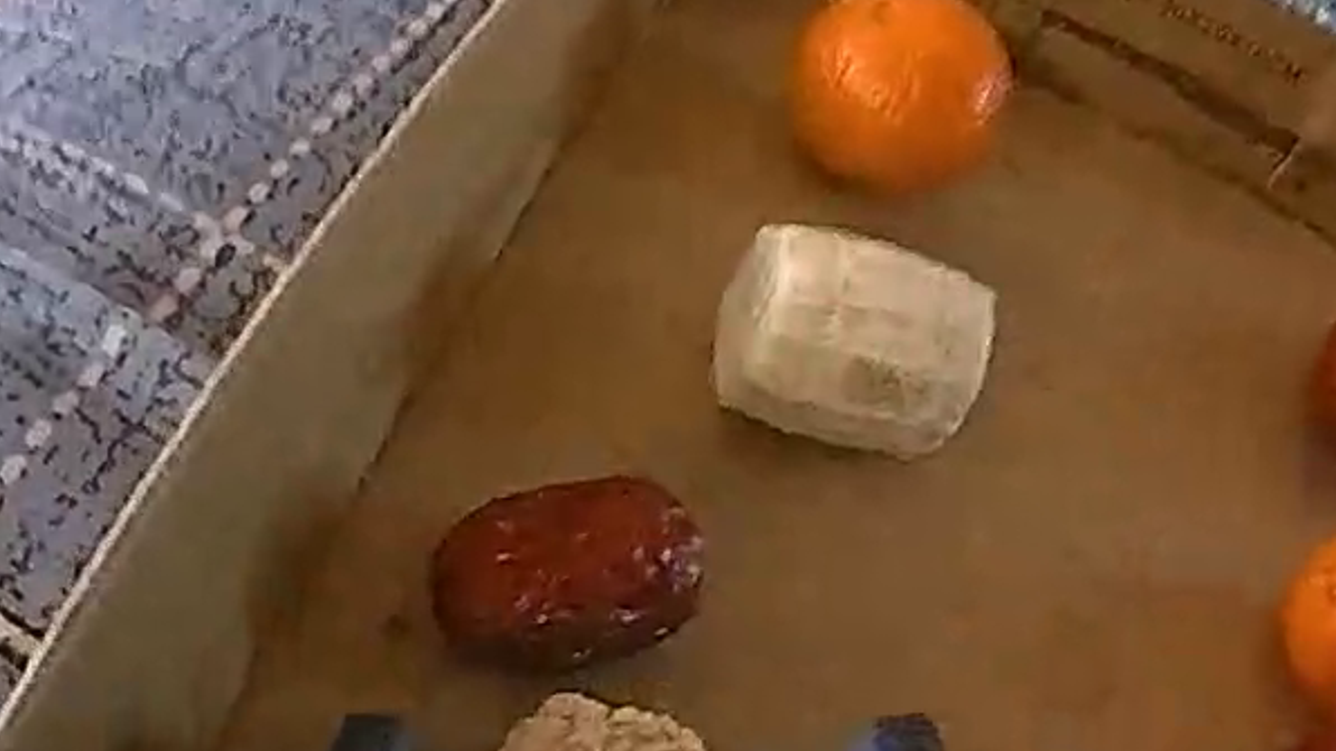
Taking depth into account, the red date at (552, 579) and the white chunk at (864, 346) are 5 cm apart.
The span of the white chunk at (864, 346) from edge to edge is 3 cm.
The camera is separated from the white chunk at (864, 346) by 17 cm.
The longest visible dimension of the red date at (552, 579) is 3 cm.
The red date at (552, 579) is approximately 2 cm in width.
